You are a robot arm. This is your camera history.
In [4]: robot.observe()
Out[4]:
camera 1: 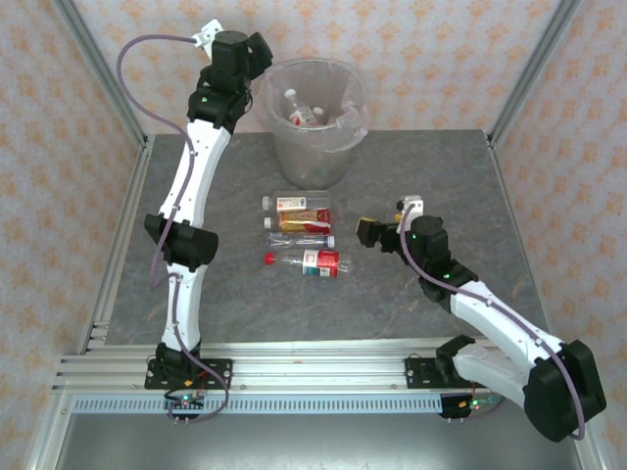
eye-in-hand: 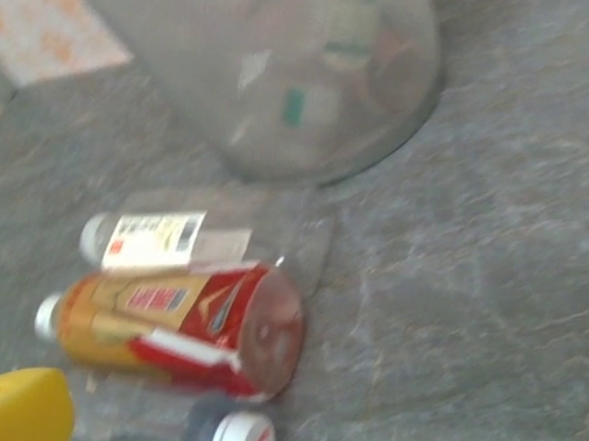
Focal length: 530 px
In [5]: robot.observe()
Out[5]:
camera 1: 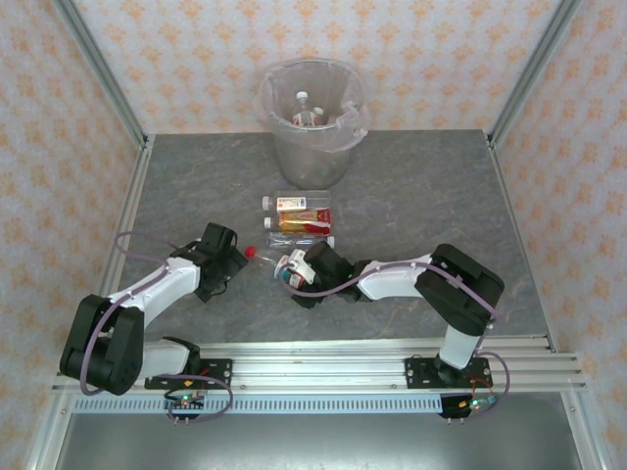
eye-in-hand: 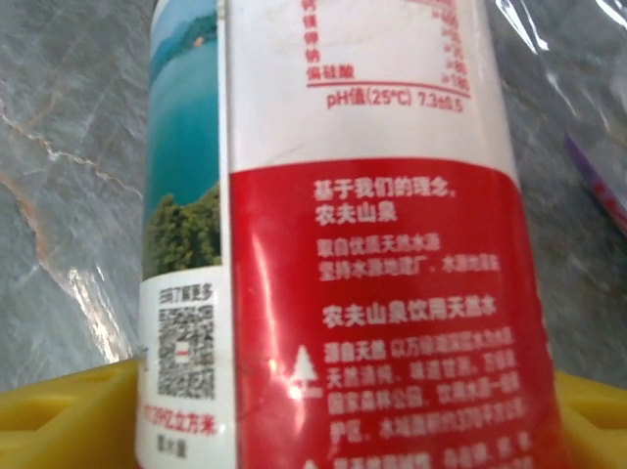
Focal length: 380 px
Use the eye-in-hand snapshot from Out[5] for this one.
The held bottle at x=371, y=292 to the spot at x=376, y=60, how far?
3.7cm.
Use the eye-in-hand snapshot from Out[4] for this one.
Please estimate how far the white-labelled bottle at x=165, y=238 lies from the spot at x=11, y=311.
19.7cm.
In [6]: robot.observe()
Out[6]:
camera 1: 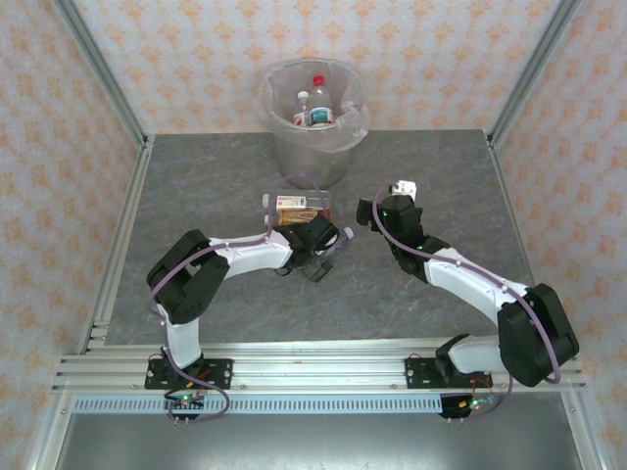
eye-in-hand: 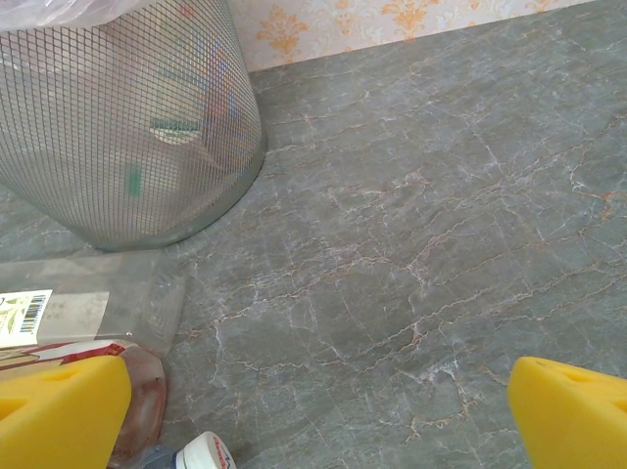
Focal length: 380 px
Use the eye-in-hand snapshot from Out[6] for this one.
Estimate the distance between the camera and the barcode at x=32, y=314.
24.9cm.
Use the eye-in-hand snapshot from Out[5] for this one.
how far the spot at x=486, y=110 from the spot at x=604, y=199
6.2cm.
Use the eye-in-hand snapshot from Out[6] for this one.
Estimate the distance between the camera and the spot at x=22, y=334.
24.3cm.
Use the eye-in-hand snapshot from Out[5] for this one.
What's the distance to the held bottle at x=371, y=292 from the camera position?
5.3cm.
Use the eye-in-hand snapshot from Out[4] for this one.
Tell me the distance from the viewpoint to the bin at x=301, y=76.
34.2cm.
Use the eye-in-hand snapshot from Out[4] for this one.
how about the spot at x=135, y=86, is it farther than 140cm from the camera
No.
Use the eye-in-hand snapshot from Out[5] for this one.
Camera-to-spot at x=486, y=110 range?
6.6cm.
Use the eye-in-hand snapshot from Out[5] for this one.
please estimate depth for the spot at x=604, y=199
10.3cm.
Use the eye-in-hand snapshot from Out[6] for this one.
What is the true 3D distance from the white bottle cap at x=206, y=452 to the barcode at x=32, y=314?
15.1cm.
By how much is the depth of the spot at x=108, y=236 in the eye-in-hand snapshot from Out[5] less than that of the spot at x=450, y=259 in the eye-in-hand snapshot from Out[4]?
21.7cm.
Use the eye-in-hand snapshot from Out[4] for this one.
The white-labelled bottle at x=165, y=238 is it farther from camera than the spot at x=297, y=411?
Yes.
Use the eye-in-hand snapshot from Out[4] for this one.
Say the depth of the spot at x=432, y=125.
39.5cm.
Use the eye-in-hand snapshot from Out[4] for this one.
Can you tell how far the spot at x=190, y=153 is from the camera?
50.7cm.
